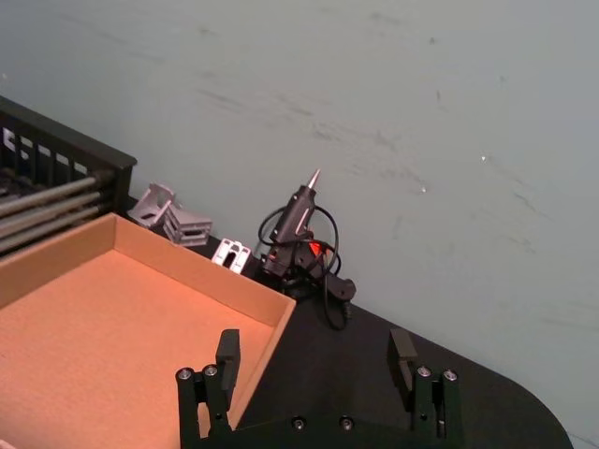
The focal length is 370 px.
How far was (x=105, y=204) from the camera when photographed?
0.354 metres

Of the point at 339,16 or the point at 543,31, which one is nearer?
the point at 543,31

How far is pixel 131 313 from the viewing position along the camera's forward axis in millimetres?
310

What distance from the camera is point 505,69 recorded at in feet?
1.065

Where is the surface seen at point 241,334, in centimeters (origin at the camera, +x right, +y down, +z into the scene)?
(-5.4, 9.4, 33.3)

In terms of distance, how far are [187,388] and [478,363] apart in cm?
38.3

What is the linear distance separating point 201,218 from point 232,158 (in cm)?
7.8

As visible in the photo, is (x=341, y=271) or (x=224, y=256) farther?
(x=341, y=271)

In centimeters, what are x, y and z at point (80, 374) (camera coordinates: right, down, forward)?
(-15.1, 9.9, 25.0)

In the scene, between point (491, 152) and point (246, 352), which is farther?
point (491, 152)

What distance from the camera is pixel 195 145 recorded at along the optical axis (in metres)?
0.439

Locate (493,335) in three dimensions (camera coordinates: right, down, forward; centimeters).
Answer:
(21.3, 11.7, 40.7)

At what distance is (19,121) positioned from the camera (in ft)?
1.189

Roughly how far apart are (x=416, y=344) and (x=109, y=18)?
1.673 feet

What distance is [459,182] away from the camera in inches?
14.43

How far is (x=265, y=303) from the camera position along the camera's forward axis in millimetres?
346

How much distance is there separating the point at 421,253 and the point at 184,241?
265 millimetres

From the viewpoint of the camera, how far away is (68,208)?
31.3 centimetres

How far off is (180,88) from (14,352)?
1.006ft

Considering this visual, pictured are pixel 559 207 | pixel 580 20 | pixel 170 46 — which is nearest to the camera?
pixel 580 20

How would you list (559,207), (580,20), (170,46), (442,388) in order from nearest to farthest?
(442,388)
(580,20)
(559,207)
(170,46)

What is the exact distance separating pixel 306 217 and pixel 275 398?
178mm

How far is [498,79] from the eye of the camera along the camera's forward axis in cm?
32.8
